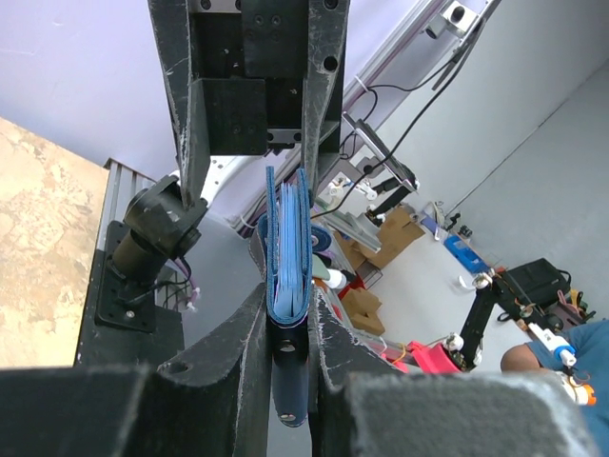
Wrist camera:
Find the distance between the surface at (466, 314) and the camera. In camera coordinates, the surface at (466, 314) has a depth of 100.3 inches.
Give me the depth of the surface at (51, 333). The surface at (51, 333) is at a depth of 14.8 inches.
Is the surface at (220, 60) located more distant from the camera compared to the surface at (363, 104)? Nope.
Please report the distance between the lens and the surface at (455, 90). The z-distance from the camera to the surface at (455, 90) is 99.1 inches.
